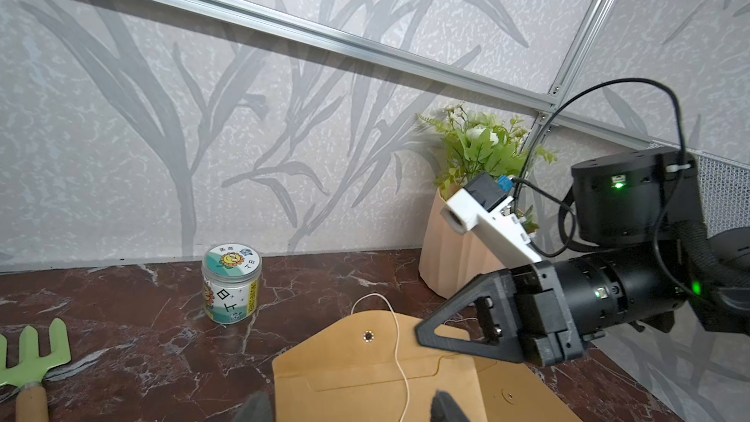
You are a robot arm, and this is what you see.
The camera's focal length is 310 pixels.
Question: To tow the round labelled jar toward the nearer side edge of the picture, do you pull it left?
1. no 2. yes
Answer: 2.

Question: In standard image coordinates, is the x value of the round labelled jar greater than half the image width?
1. yes 2. no
Answer: 2.

